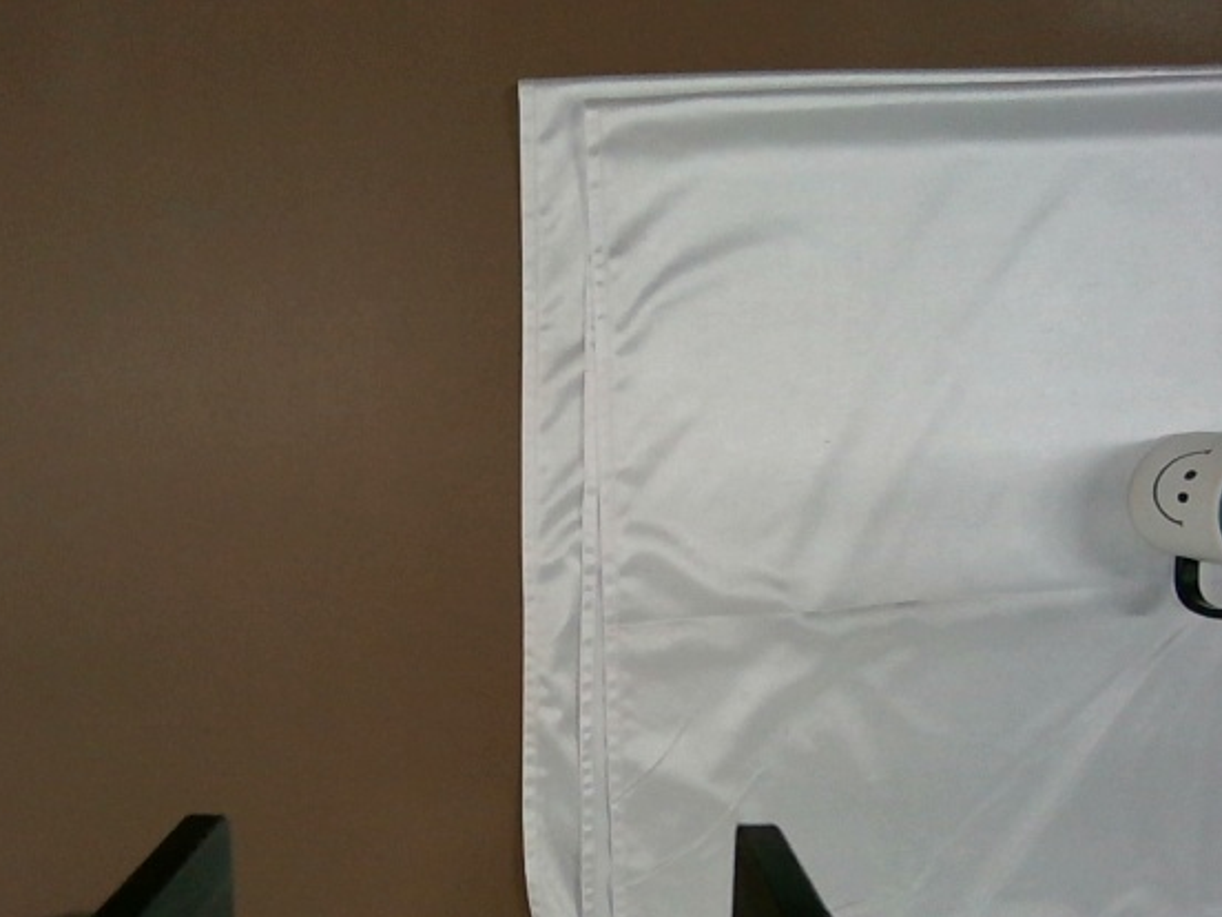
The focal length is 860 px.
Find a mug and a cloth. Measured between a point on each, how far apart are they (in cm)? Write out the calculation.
Mug: at (1183, 501), depth ~ 55.2 cm
Cloth: at (868, 331), depth ~ 59.2 cm
Difference in the image plane ~ 22.4 cm
Depth difference = 59.2 - 55.2 = 4.0 cm
Straight-line distance = sqrt(difference in the image plane**2 + depth difference**2) = sqrt(22.4**2 + 4.0**2) = 22.8 cm
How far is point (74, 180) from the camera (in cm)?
58.4
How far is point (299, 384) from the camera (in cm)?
60.3
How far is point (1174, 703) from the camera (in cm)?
62.8
